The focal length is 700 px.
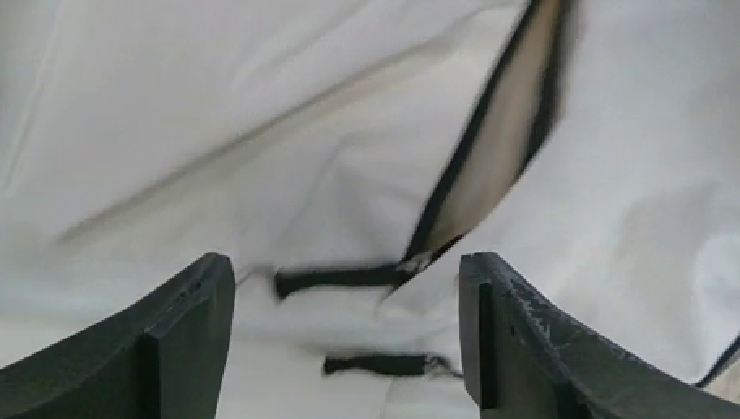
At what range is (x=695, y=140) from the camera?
0.331 metres

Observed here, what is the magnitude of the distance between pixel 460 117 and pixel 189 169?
9.9 cm

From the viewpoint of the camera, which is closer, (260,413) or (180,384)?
(180,384)

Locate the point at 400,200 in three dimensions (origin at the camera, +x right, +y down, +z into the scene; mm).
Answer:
(11, -4, 254)

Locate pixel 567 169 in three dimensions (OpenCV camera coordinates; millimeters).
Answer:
(90, -18, 315)

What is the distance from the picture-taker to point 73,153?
235 mm

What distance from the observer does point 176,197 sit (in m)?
0.246

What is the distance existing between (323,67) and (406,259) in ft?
0.250

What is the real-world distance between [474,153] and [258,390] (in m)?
0.131

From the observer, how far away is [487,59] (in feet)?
0.839

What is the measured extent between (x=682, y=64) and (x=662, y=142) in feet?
0.128

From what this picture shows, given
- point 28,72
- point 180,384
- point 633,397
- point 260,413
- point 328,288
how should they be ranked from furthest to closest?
point 260,413 > point 328,288 > point 28,72 > point 180,384 > point 633,397

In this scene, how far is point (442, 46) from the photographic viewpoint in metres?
0.253

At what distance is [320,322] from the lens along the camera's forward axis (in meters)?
0.273

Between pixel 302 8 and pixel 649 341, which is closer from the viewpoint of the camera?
pixel 302 8

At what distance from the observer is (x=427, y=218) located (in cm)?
25.7

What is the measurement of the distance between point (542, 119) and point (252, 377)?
0.503 ft

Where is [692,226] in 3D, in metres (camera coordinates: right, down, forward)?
(0.155, 0.008, 0.330)

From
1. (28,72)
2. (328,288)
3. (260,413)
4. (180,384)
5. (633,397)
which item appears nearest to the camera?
(633,397)

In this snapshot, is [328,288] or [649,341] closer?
[328,288]

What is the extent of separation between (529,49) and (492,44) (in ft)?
0.047

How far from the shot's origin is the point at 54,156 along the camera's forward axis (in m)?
0.234

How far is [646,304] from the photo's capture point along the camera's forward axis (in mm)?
326
